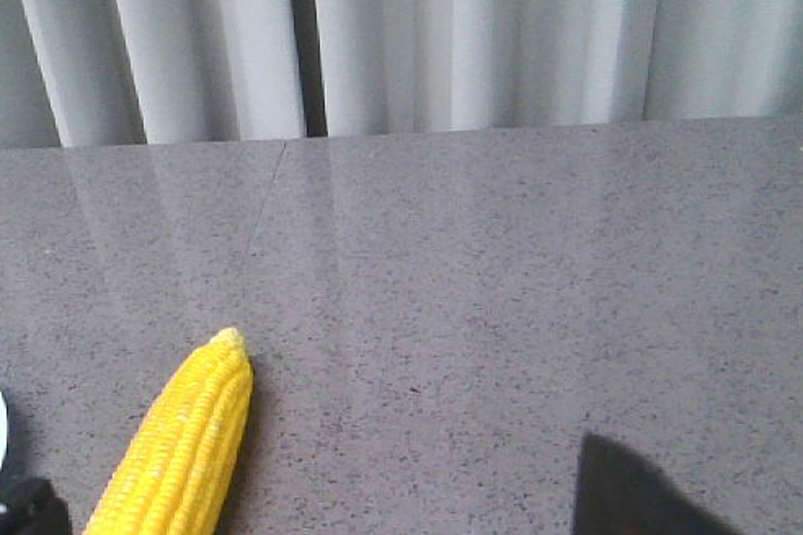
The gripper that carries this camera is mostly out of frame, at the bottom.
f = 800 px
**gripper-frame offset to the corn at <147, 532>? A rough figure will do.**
Left: 3 in, down: 5 in, forward: 6 in

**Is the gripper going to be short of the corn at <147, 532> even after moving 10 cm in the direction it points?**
Yes

